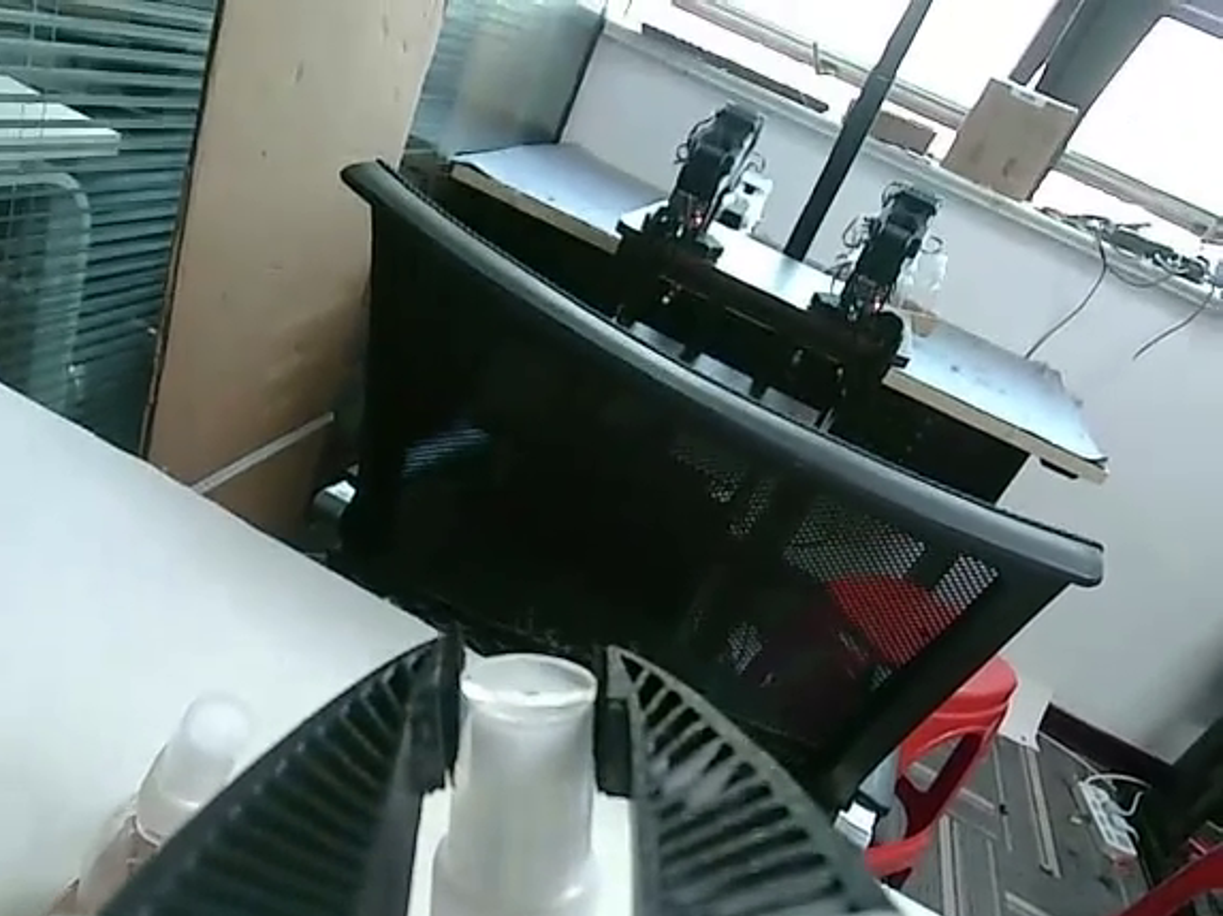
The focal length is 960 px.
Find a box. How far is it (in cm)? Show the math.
Pixel: (1012, 137)
Edge pixels: (968, 116), (1053, 161)
Size in pixels = √((1053 − 968)² + (161 − 116)²) = 96 px
Actual size ≈ 19.0 cm
Depth = focal length × actual size / size in pixels = 960 × 19.0 / 96 = 190.0 cm
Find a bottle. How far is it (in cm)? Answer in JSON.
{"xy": [513, 874], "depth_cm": 13.6}
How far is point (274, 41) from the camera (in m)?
1.081
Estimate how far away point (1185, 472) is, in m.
2.004
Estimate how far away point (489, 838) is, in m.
0.135
